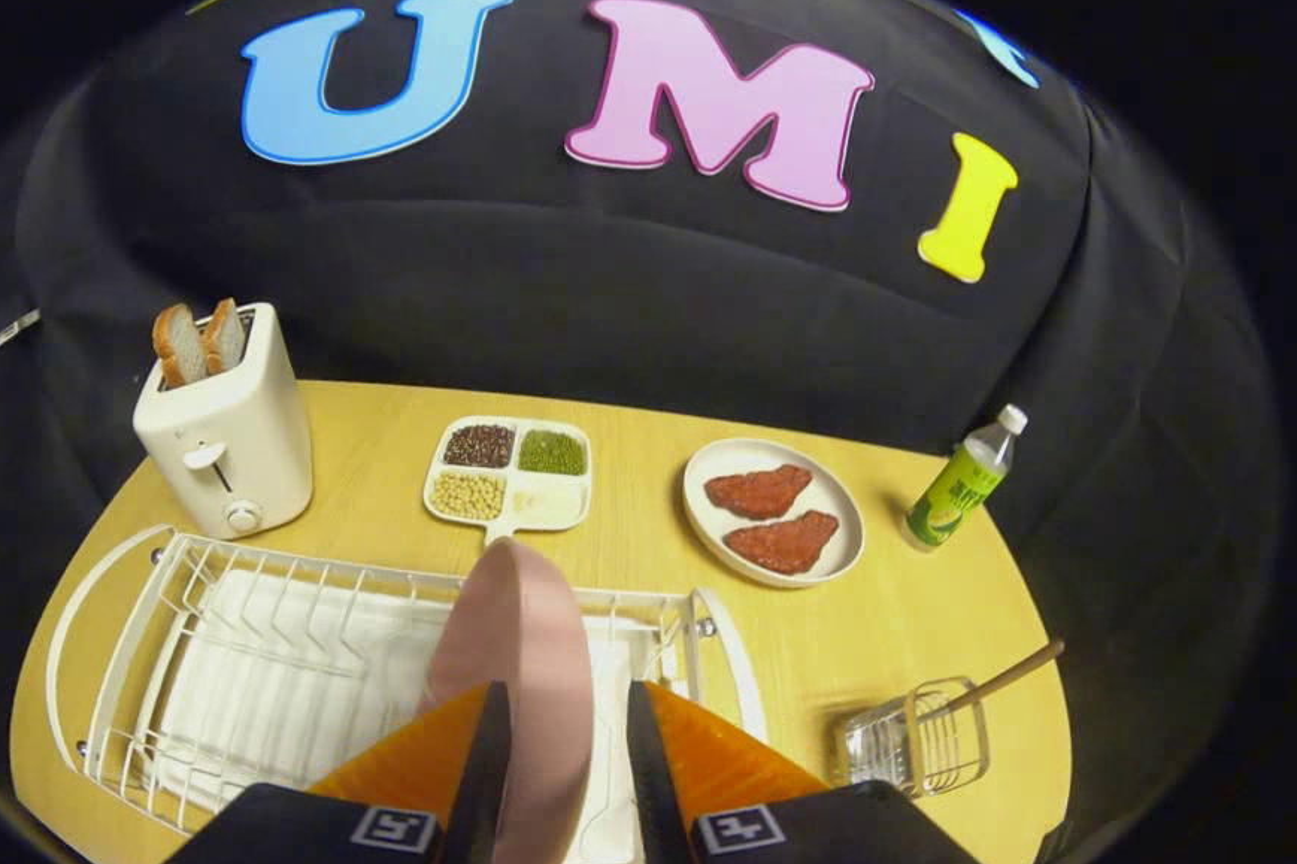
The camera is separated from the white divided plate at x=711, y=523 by 46.5 cm.
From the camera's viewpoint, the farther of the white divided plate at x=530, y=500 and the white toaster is the white divided plate.
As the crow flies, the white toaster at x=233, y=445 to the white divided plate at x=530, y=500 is 27.1 cm.
